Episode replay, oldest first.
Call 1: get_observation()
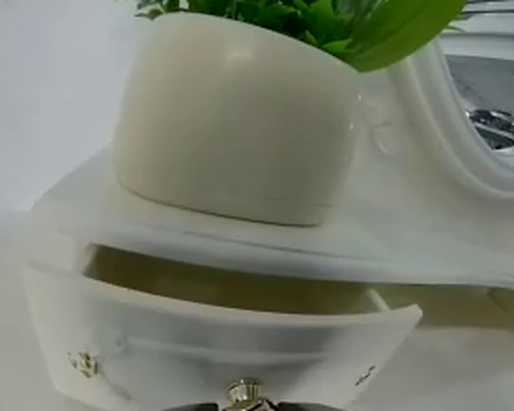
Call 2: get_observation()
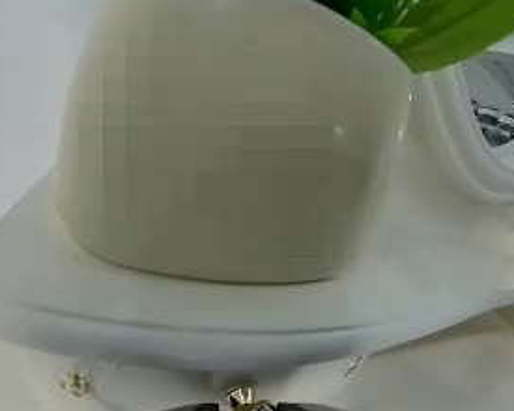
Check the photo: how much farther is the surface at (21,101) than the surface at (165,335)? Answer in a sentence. The difference in camera distance, the surface at (21,101) minus the surface at (165,335), is 0.091 m.
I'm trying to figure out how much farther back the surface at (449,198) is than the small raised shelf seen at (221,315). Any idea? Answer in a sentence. The front-to-back separation from the small raised shelf seen at (221,315) back to the surface at (449,198) is 0.183 m.
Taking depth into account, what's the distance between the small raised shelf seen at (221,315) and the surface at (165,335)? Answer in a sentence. The Euclidean distance from the small raised shelf seen at (221,315) to the surface at (165,335) measures 0.017 m.
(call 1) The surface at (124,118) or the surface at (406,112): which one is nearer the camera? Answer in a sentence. Checking the surface at (124,118) against the surface at (406,112), the one with less depth is the surface at (124,118).
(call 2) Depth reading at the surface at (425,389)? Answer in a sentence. The surface at (425,389) has a depth from the camera of 0.173 m.
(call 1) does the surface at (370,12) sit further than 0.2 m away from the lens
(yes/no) No.
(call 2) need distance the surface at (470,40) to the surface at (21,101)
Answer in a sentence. In the real scene, the surface at (470,40) and the surface at (21,101) are separated by 0.240 m, point to point.
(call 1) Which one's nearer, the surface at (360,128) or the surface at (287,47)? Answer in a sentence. Comparing how far the surface at (360,128) and the surface at (287,47) are from the camera, the nearer is the surface at (287,47).
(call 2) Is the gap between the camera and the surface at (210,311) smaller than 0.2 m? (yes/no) Yes.
